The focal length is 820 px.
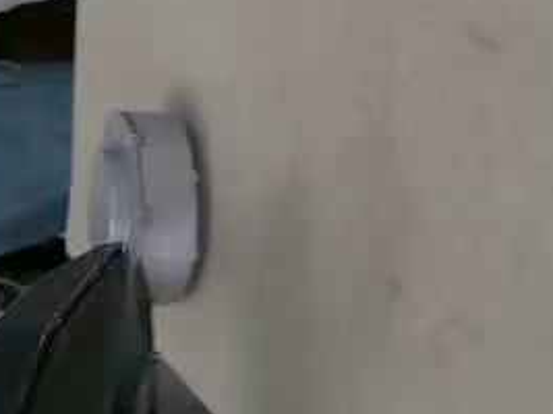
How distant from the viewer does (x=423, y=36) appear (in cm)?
22.4

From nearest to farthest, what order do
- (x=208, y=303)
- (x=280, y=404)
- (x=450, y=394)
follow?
(x=450, y=394)
(x=280, y=404)
(x=208, y=303)

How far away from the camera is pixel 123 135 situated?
0.403 metres

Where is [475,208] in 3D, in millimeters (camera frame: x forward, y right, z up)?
(207, 50, 0)

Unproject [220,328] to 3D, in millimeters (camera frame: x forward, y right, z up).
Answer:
(382, -26, -55)

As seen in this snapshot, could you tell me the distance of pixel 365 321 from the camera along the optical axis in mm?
260

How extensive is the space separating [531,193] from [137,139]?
24.1cm

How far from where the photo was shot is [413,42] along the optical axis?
0.748 feet

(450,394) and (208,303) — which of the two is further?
(208,303)

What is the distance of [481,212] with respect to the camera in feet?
0.671

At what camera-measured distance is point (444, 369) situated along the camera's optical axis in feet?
0.725

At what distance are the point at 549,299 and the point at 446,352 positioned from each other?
0.144ft

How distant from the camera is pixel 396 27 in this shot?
0.773 ft

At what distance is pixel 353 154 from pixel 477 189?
6.3 centimetres

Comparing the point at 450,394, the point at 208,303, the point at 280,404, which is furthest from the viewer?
the point at 208,303

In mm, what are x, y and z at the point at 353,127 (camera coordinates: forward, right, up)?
(261, 25, 26)

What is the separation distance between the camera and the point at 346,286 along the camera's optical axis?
0.883 ft

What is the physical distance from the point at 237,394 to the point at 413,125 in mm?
177

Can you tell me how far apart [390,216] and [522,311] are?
0.061 m

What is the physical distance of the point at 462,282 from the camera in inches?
8.38

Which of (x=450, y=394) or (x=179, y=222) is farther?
(x=179, y=222)

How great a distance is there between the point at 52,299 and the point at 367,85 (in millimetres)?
178
